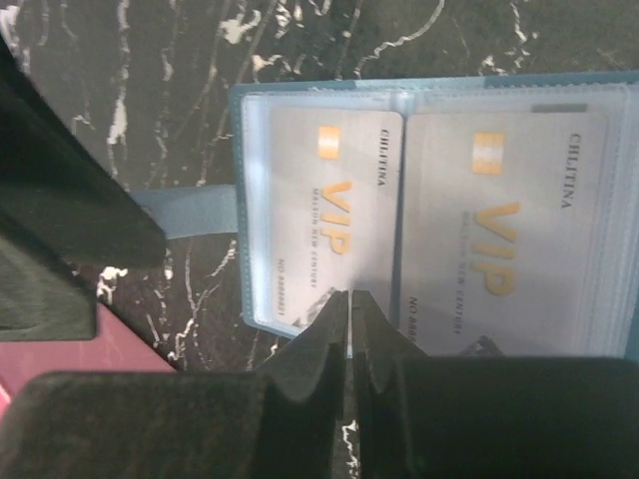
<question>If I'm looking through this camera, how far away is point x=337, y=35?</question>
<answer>Roughly 15.0 cm.</answer>
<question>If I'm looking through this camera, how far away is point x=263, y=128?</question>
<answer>Roughly 16.5 cm.</answer>
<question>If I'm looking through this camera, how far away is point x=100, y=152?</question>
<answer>Roughly 25.9 cm.</answer>
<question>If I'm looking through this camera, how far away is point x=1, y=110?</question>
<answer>Roughly 14.1 cm.</answer>
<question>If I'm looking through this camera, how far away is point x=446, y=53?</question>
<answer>Roughly 12.9 cm.</answer>
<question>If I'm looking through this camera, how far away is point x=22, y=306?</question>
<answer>Roughly 10.6 cm.</answer>
